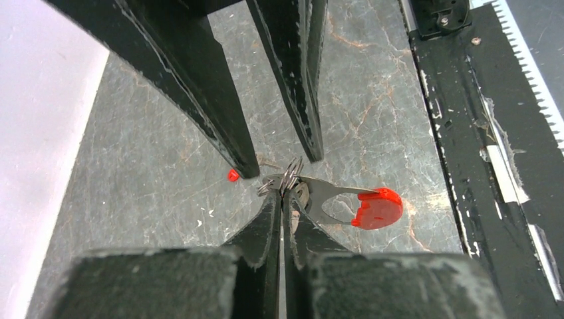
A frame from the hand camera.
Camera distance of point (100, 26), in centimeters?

I'd estimate 8.1 cm.

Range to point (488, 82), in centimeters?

Close to 36.7 cm.

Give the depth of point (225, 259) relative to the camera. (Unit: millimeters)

The depth is 34 mm.

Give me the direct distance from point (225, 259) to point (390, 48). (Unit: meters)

Roughly 0.480 m.

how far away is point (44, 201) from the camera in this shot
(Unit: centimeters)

That's 58.6 cm.

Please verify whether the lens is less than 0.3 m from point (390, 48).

nope

